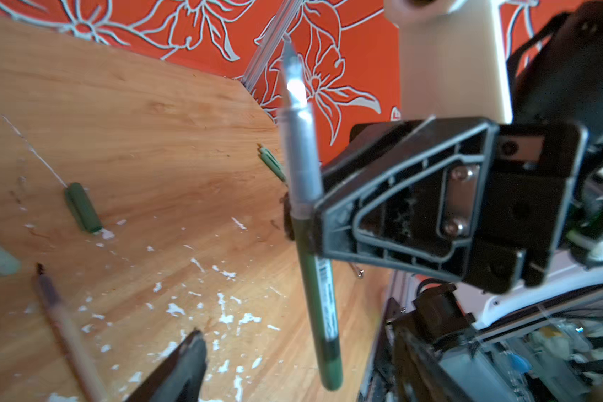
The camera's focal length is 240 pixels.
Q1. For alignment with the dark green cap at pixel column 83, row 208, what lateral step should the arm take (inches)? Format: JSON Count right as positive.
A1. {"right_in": -8.7}

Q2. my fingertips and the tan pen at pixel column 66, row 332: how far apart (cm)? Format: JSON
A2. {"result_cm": 21.5}

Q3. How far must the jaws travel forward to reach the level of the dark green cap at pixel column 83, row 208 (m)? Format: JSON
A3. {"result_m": 0.165}

